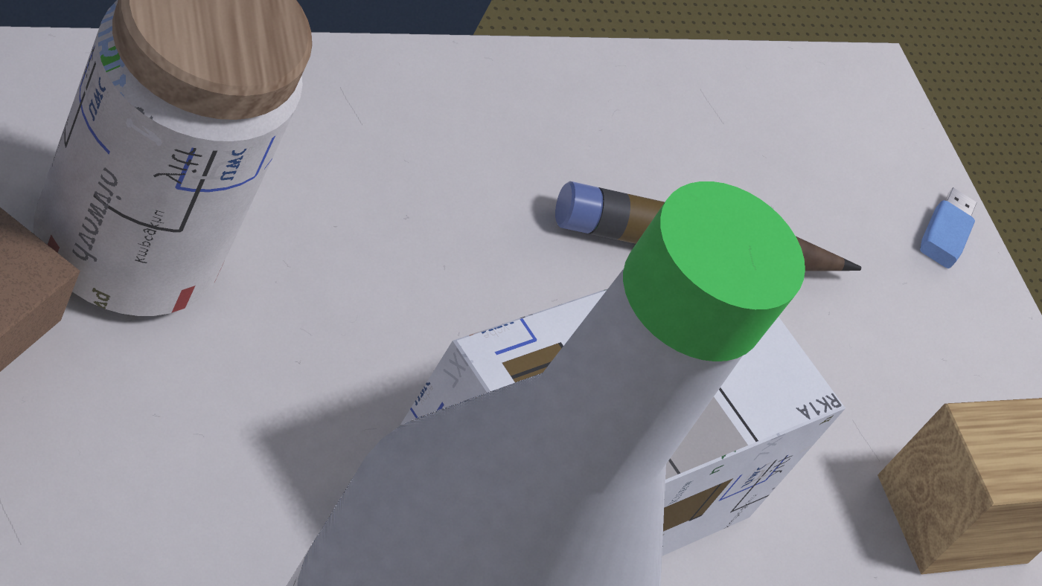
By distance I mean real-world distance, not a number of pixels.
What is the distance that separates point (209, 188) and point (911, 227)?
1.132 feet

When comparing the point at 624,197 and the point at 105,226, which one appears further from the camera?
the point at 624,197

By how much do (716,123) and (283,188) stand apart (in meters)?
0.201

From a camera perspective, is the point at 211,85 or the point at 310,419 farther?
the point at 310,419

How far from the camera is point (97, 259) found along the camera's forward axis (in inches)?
27.62

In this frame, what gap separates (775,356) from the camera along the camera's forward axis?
0.726m

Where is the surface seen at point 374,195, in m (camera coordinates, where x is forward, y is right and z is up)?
(0.801, -0.053, 0.035)

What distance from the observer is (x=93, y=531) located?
0.673 m

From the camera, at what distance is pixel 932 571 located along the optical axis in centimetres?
79.3

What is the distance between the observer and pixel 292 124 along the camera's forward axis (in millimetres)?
807

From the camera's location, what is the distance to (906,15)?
2207 mm

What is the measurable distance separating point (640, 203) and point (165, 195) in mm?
216

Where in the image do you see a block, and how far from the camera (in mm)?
(971,486), 766 mm

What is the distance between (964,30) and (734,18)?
0.913ft

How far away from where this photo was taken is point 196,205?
2.230ft

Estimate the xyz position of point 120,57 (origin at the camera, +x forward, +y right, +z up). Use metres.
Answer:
(0.655, -0.119, 0.070)

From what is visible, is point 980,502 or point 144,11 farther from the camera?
point 980,502

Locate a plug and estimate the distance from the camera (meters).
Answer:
[949, 228], 0.901 meters

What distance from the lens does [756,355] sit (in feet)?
2.374
